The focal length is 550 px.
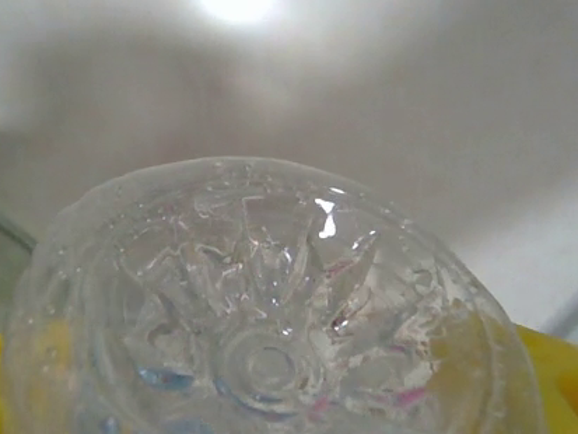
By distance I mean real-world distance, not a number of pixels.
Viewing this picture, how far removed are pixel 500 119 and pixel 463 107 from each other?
4.8 cm

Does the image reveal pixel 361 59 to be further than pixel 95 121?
Yes

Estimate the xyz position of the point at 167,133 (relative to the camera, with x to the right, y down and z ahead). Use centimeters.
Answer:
(-9.4, -6.4, 41.4)

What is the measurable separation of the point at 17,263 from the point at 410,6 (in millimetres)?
331

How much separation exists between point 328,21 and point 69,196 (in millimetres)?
240

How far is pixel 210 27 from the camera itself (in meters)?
0.373

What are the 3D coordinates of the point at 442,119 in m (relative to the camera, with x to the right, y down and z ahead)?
(0.136, -0.087, 0.493)

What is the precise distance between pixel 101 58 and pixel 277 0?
13.0 centimetres

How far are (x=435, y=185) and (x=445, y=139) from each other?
0.053 meters

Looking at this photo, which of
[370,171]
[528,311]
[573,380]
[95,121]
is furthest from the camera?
[528,311]

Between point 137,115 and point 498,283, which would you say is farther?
point 498,283

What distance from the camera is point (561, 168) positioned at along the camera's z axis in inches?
23.22

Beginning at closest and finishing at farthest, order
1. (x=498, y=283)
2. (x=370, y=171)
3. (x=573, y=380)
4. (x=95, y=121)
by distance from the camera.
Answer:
(x=573, y=380) < (x=95, y=121) < (x=370, y=171) < (x=498, y=283)

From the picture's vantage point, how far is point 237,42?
0.386 m

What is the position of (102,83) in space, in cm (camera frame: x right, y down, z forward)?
(-13.2, -9.5, 37.3)

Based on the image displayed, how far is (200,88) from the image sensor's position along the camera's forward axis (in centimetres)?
40.0

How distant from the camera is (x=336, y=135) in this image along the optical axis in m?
0.466

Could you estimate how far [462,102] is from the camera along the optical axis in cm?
48.8

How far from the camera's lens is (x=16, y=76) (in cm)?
35.0

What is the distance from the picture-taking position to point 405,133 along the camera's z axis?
49.0cm

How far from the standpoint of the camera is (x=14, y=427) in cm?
6.1

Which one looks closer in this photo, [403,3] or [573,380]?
[573,380]

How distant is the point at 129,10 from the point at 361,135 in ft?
0.725
